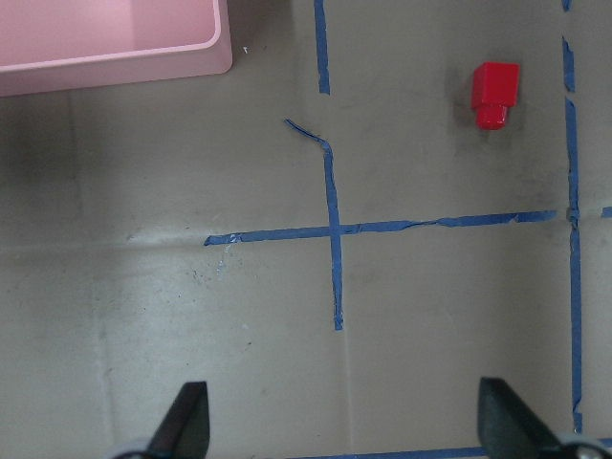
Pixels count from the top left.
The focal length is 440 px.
- Next, the distance between the spot at x=91, y=232 and the spot at x=68, y=241. (in inches) Roughly is fine.
- 1in
- What depth does the camera see the spot at x=91, y=232 at?
A: 18in
B: 9in
- A
- What depth would a depth sensor at the camera report for the spot at x=75, y=265?
A: 127in
B: 34in
C: 66in
D: 18in
- D
- So is the spot at x=356, y=384 further from the camera than 10in, would you say?
A: No
B: Yes
- B
